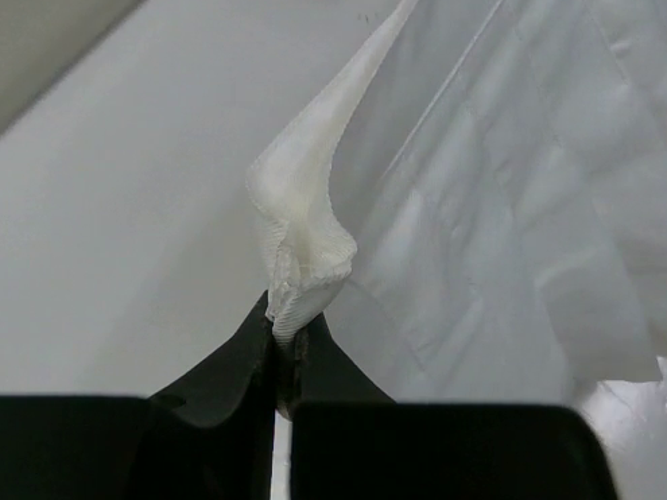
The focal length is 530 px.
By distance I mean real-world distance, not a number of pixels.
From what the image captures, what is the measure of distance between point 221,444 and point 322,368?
0.159 ft

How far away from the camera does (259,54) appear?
2.258 ft

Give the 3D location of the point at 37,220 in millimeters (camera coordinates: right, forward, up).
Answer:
(-351, 608, 35)

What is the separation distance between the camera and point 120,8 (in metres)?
0.742

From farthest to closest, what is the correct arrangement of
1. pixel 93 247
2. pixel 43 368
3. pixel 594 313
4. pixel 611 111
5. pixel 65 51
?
pixel 65 51, pixel 93 247, pixel 43 368, pixel 594 313, pixel 611 111

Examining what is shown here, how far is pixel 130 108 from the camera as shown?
66.7 centimetres

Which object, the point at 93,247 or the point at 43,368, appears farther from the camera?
the point at 93,247

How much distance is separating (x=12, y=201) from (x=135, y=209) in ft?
0.524

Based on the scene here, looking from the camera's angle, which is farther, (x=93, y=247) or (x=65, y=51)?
(x=65, y=51)

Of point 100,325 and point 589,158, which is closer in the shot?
point 589,158

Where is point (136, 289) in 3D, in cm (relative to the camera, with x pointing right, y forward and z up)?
(-21.3, 56.5, -4.2)

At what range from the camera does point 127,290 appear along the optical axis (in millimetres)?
565

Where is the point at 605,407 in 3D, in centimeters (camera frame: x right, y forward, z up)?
(24.4, 48.6, -14.2)

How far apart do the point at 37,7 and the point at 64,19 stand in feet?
0.143

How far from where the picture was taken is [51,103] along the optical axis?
68.0 centimetres

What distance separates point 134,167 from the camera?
0.629 m

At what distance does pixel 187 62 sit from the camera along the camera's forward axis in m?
0.691

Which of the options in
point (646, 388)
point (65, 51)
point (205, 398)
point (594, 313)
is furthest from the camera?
point (65, 51)

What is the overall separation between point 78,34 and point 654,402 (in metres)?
0.801

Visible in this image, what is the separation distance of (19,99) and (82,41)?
119 millimetres

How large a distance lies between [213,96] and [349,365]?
631 mm

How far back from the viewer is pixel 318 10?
0.713 metres

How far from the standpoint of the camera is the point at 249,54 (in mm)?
689
